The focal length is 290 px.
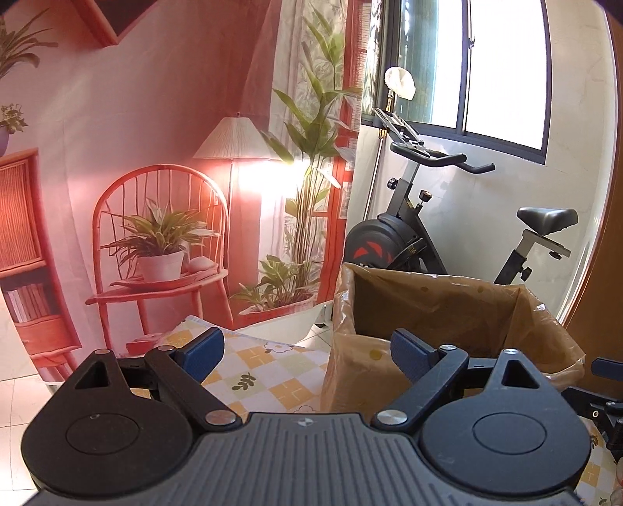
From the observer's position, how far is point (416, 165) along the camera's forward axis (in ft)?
3.660

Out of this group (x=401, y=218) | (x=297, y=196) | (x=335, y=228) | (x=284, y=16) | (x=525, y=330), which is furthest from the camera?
(x=401, y=218)

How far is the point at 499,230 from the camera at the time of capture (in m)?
1.106

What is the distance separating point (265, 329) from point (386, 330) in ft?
2.501

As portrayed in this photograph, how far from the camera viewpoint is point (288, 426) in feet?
0.187

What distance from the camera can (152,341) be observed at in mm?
825

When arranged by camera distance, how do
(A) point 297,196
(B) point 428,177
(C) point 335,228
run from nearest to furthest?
(A) point 297,196
(C) point 335,228
(B) point 428,177

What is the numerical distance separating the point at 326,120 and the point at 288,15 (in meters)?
0.394

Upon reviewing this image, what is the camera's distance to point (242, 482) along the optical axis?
41 millimetres

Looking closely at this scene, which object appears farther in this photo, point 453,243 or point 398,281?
point 453,243

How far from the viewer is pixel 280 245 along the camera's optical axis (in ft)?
3.308

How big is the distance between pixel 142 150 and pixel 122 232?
21.9 centimetres

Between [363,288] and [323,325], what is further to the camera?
[323,325]

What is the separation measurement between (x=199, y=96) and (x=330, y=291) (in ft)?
3.012

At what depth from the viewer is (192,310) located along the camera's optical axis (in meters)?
0.875

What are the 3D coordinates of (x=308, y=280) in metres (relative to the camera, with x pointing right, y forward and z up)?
(0.011, 1.157, -0.069)

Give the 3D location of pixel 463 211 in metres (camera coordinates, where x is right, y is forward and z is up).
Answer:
(0.768, 1.257, 0.253)

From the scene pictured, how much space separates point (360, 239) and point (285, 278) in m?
0.525

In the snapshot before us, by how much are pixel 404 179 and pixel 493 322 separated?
0.928 meters

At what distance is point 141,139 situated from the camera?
591mm

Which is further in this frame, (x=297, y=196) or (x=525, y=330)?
(x=297, y=196)

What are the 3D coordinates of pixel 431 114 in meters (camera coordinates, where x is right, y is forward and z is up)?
(0.721, 1.413, 0.862)

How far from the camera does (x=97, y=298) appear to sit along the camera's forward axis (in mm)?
669
